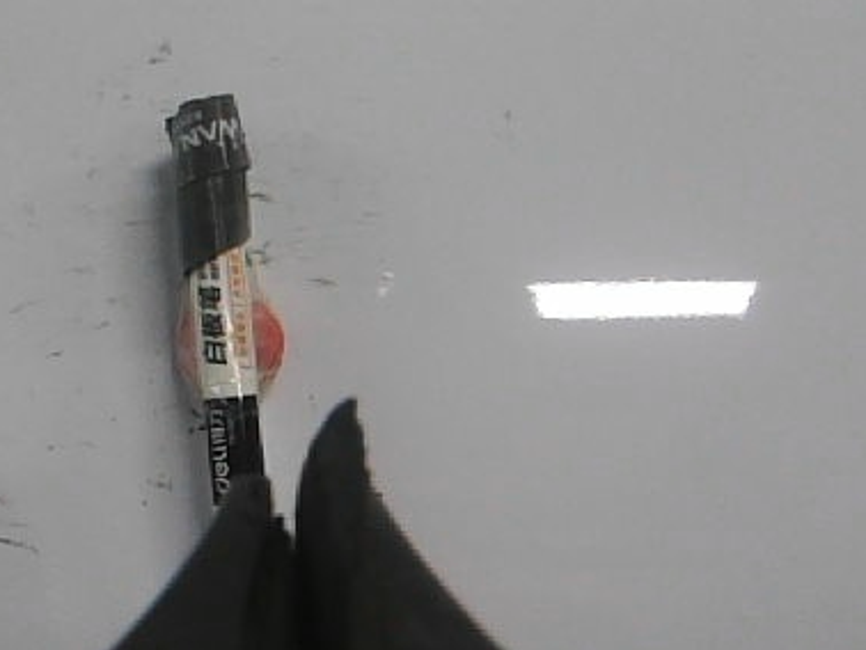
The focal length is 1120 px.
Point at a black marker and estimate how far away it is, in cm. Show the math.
Location: (207, 140)
Opposite edges: (187, 301), (251, 296)
Size in pixels = sqrt((251 - 187)**2 + (301 - 296)**2) = 64 px
Real size ~ 1.7 cm
Depth = focal length * real size / size in pixels = 1120 * 1.7 / 64 = 29.8 cm
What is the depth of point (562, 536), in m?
0.327
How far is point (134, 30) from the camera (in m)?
0.333
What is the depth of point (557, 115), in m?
0.333
